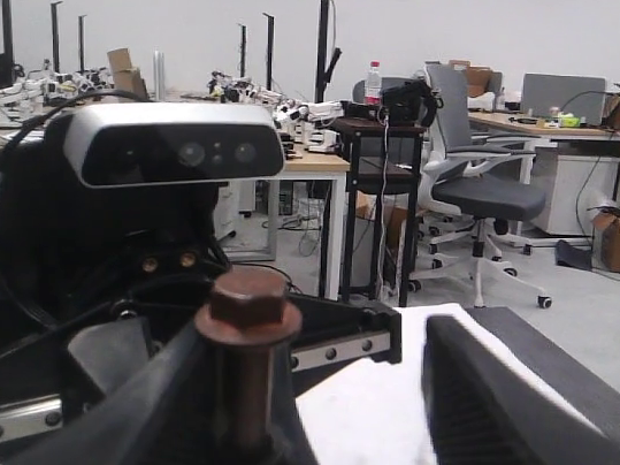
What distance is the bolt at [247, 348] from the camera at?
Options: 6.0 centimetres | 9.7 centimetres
9.7 centimetres
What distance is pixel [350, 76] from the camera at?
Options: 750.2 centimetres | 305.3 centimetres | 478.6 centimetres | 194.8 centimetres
478.6 centimetres
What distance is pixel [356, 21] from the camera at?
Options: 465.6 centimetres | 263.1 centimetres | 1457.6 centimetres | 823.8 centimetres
465.6 centimetres
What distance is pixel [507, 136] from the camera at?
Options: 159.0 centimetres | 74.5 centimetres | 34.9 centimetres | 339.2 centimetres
339.2 centimetres
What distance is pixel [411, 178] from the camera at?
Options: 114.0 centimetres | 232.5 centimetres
232.5 centimetres
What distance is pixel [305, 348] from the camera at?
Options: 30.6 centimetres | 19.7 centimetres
19.7 centimetres
